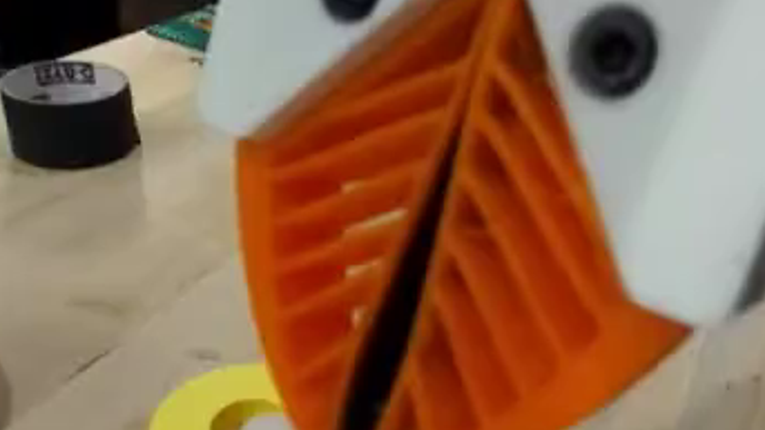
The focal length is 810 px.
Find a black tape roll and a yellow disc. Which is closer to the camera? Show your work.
Black tape roll: at (68, 101), depth ≈ 55.7 cm
Yellow disc: at (206, 411), depth ≈ 37.5 cm
Compare the depths: 37.5 < 55.7
Closer: yellow disc
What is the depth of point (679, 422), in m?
0.432
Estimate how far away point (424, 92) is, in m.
0.135
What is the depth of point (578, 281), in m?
0.123
